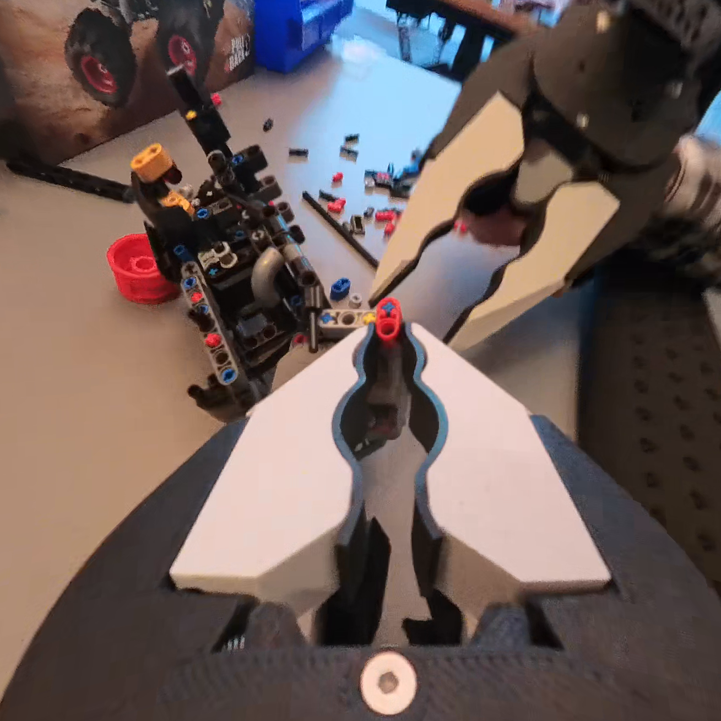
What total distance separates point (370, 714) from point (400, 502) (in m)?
0.150

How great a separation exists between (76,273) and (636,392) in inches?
12.24

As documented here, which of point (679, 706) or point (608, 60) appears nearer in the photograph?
point (679, 706)

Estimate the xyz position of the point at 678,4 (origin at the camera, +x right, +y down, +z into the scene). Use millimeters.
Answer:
(116, -129, 157)

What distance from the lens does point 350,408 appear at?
0.100 meters

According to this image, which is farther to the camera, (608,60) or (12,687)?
(608,60)

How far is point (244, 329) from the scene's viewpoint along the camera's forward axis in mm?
174

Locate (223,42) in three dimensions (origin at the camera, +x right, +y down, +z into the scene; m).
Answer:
(-0.116, -0.273, 0.403)

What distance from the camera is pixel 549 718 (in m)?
0.044

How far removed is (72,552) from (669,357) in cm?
32.0

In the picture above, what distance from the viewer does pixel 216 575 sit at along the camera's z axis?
65 millimetres

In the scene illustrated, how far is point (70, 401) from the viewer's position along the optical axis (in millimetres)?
196

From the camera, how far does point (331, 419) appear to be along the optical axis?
0.307 feet

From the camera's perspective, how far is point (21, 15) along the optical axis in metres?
0.250

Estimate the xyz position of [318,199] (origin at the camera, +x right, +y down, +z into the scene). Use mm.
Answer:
(-30, -120, 341)

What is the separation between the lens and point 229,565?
66 mm

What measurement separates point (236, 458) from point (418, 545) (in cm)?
3.7

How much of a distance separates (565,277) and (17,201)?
301 mm

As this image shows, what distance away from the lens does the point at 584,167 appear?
188mm

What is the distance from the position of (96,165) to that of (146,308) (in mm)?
140
